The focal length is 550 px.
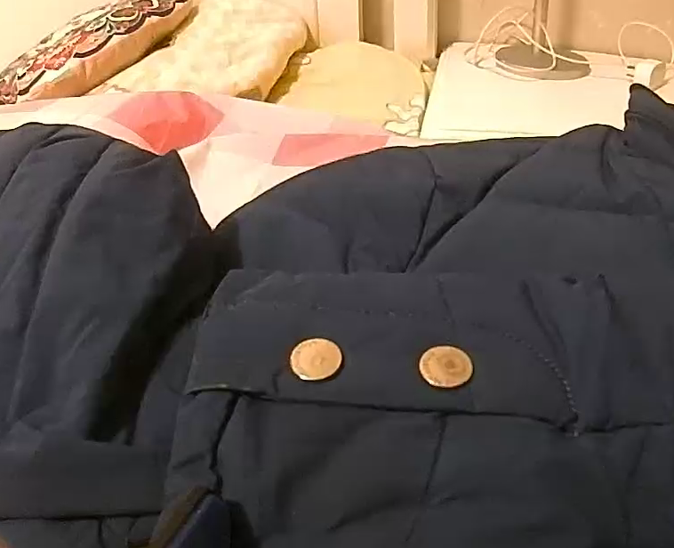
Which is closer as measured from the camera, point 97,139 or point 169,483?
point 169,483

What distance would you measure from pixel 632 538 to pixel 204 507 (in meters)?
0.09

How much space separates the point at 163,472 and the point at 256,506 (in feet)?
0.10

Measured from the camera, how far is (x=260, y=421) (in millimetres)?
128

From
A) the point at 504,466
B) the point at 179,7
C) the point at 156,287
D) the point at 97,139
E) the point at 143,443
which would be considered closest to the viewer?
the point at 504,466

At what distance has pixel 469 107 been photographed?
27.03 inches

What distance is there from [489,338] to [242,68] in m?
0.69

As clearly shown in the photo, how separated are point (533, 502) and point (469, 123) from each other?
604 millimetres

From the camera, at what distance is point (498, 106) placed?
2.233ft

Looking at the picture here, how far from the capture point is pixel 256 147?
30.3 cm

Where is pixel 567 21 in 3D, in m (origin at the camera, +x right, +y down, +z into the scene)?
(0.377, -0.458, 0.836)

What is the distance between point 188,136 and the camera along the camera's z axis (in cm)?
30.8

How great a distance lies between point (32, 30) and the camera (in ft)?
3.27

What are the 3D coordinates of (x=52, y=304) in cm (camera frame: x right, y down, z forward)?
(-9.0, 0.7, 15.5)

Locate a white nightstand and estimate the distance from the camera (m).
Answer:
(529, 98), 0.694 m

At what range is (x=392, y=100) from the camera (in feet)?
2.39

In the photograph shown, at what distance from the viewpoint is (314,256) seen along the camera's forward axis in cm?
19.9

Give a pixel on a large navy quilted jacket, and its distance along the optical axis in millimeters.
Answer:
[636, 325], 135 millimeters

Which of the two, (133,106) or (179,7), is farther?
(179,7)
